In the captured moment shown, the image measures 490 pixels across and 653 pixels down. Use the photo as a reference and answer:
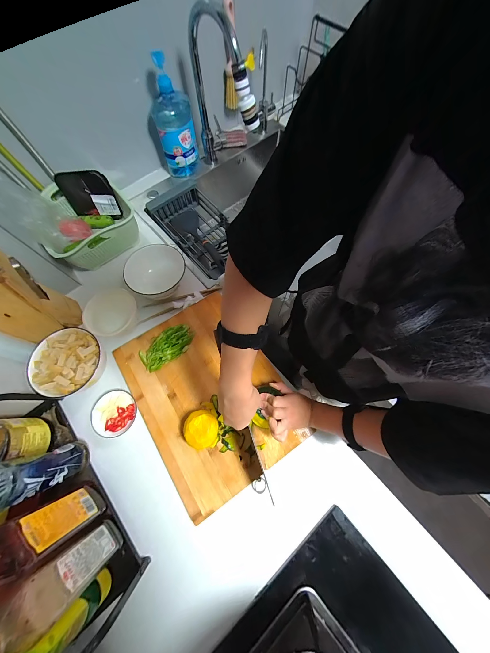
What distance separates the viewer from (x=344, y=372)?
0.423m

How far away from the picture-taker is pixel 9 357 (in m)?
0.462

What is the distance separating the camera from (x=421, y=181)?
0.172 metres

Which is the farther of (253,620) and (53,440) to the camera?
(53,440)

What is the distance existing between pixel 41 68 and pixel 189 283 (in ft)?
1.756

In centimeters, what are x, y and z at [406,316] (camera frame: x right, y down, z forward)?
(14.9, -0.9, 20.3)

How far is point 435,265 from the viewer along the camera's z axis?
0.166 metres

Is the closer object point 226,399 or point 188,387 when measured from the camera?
point 226,399

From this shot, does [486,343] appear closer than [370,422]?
Yes

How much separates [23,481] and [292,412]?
0.442m

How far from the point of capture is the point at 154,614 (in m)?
0.395

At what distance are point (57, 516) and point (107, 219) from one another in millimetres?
694

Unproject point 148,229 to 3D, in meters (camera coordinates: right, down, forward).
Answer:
(-0.301, -0.303, 0.686)

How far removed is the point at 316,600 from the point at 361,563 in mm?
102

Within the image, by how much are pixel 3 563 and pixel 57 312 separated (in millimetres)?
428

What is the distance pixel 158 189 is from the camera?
0.738 meters

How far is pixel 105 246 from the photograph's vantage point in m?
0.580

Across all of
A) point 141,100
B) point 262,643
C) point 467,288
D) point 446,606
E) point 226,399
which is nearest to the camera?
point 467,288

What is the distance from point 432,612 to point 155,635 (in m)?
0.516

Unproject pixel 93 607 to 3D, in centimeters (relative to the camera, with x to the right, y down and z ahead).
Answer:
(-25.2, 46.7, 36.6)

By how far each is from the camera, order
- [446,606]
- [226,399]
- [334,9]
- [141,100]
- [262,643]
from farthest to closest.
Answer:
[334,9]
[141,100]
[446,606]
[262,643]
[226,399]

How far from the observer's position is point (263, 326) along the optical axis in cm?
29.9

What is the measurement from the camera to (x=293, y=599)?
0.397 m
